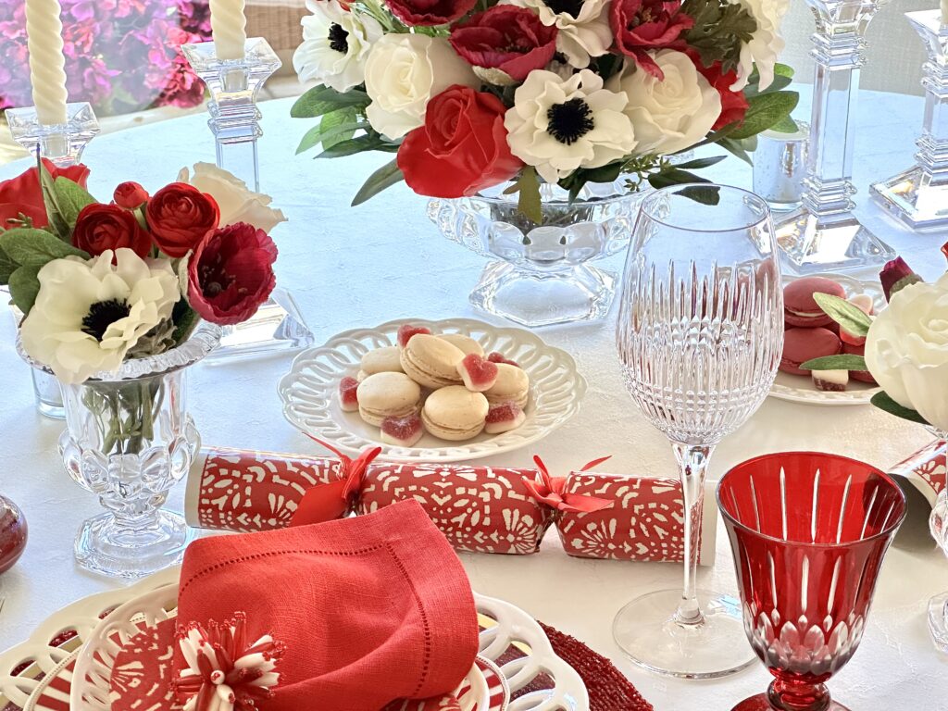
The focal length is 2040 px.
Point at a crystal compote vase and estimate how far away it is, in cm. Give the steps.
Pixel: (132, 458)
Edge pixels: (116, 576), (152, 355)
Apparent size = sqrt((152 - 116)^2 + (576 - 355)^2) = 224 px
Physical size: about 13.3 cm
Distance from the camera = focal length * physical size / apparent size = 2040 * 13.3 / 224 = 121.1 cm
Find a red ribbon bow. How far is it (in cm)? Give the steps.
Pixel: (334, 490)
Edge pixels: (303, 525), (376, 446)
Apparent size = sqrt((376 - 303)^2 + (525 - 446)^2) = 108 px
Physical size: about 6.4 cm
Distance from the camera = focal length * physical size / apparent size = 2040 * 6.4 / 108 = 120.9 cm
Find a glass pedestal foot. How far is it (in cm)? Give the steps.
Pixel: (545, 293)
Edge pixels: (471, 292), (614, 296)
Apparent size = sqrt((614 - 471)^2 + (296 - 292)^2) = 143 px
Physical size: about 10.6 cm
Distance from the camera = focal length * physical size / apparent size = 2040 * 10.6 / 143 = 151.2 cm
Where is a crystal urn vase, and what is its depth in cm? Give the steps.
Pixel: (543, 250)
Edge pixels: (441, 231), (621, 250)
Apparent size = sqrt((621 - 441)^2 + (250 - 231)^2) = 181 px
Physical size: about 13.0 cm
Distance from the camera = focal length * physical size / apparent size = 2040 * 13.0 / 181 = 146.5 cm
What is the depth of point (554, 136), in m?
1.328
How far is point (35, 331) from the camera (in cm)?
113.2
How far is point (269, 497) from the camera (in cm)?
123.3
